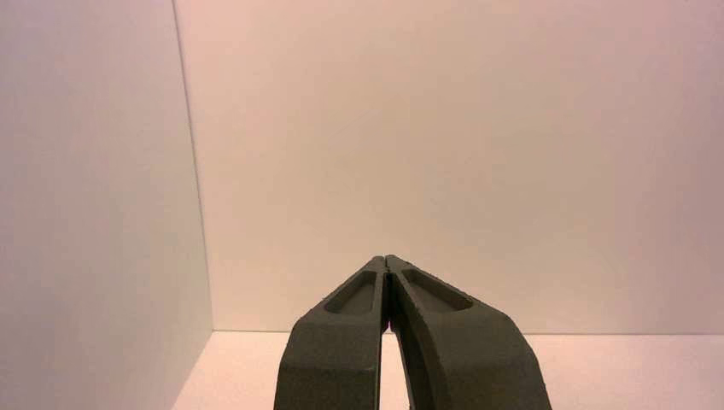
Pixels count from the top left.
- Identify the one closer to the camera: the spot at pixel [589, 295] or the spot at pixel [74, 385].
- Comparing the spot at pixel [589, 295] and the spot at pixel [74, 385], the smaller distance from the camera belongs to the spot at pixel [74, 385].
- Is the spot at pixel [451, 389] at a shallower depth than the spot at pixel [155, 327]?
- Yes.
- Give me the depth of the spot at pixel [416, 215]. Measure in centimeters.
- The depth of the spot at pixel [416, 215] is 60.6 cm.
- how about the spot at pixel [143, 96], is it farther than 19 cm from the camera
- Yes.
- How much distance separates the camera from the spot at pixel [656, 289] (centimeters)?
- From where the picture was taken, the spot at pixel [656, 289] is about 63.7 cm away.
